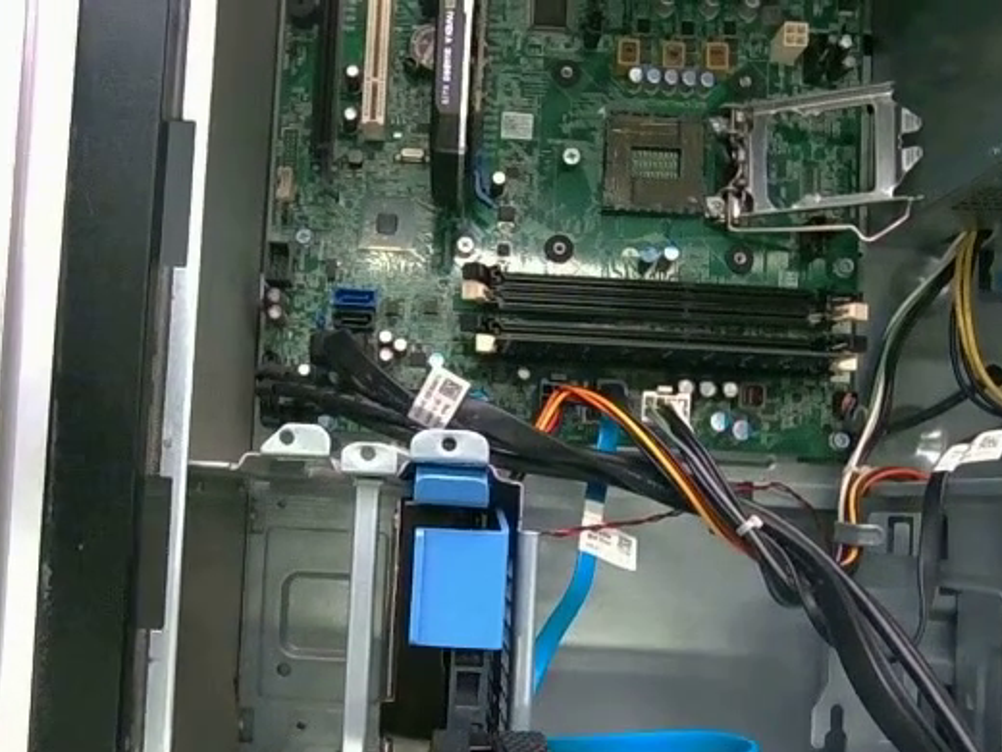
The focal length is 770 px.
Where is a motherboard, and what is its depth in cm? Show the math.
Location: (505, 193)
Opposite edges: (270, 199), (849, 231)
Span in pixels = sqrt((849 - 270)^2 + (231 - 199)^2) = 580 px
True span ≈ 23.2 cm
Distance from the camera = focal length * true span / span in pixels = 770 * 23.2 / 580 = 30.8 cm
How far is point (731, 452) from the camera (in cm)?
31.3
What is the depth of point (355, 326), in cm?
30.7
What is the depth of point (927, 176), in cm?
28.4
